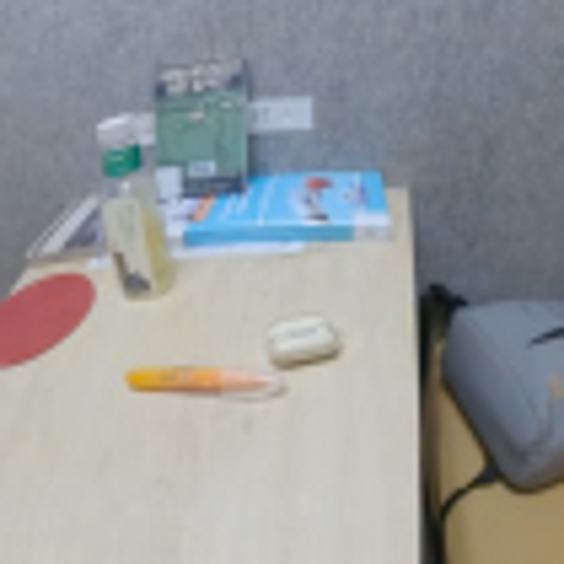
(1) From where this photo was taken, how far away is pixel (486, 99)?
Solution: Pixel (486, 99) sits about 24.3 inches away.
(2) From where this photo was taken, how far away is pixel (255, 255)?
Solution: Pixel (255, 255) sits about 22.3 inches away.
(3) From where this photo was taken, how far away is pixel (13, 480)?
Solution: Pixel (13, 480) sits about 12.6 inches away.
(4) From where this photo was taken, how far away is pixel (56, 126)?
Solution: Pixel (56, 126) sits about 27.1 inches away.
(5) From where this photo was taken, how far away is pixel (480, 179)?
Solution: Pixel (480, 179) sits about 27.2 inches away.
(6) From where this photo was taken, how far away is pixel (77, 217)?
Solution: Pixel (77, 217) sits about 27.3 inches away.
